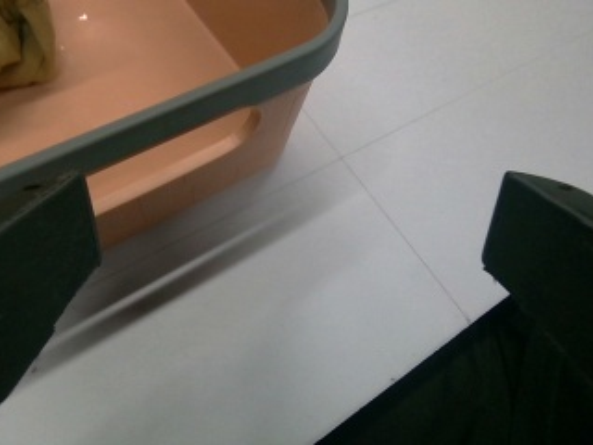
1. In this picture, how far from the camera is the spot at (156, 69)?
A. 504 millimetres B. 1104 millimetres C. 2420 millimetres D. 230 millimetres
D.
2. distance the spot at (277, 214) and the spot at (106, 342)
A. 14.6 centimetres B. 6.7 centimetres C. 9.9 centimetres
C.
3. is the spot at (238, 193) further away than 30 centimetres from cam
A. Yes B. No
B.
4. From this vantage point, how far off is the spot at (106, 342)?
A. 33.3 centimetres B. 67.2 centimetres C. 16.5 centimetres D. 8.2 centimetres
C.
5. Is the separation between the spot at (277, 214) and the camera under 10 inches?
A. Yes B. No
A.
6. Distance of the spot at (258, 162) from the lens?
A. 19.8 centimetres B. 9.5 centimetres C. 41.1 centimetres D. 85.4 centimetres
A.
